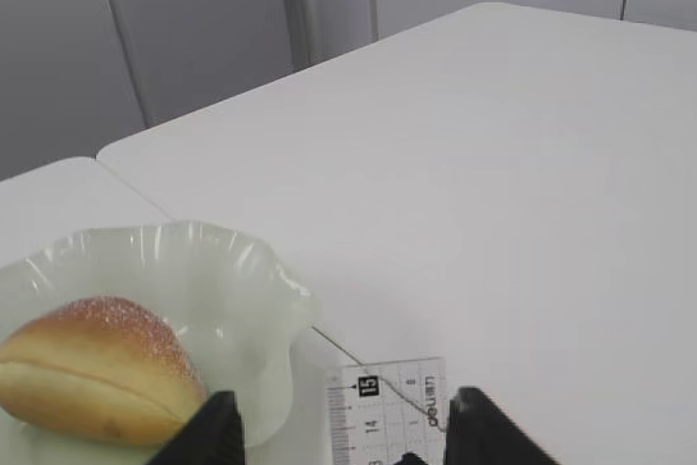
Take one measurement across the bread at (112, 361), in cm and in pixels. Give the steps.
Actual span: about 7.2 cm
Opposite edges: (51, 430), (154, 315)
Span in pixels = sqrt((154 - 51)^2 + (430 - 315)^2) = 154 px
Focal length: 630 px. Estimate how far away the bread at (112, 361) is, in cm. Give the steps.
Distance = focal length * actual span / span in pixels = 630 * 7.2 / 154 = 29.5 cm
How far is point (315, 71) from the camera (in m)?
0.774
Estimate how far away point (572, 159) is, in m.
0.512
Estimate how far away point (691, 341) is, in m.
0.337
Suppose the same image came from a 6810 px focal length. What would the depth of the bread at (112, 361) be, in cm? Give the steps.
Distance = focal length * actual span / span in pixels = 6810 * 7.2 / 154 = 318.4 cm
